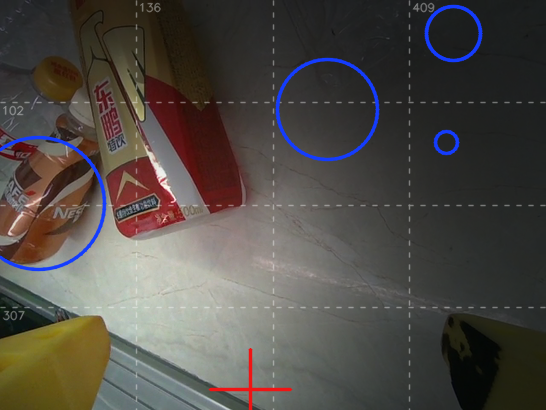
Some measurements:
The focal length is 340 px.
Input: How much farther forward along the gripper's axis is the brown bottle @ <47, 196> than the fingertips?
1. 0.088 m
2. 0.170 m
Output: 2.
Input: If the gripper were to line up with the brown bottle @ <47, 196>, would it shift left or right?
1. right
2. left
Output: 2.
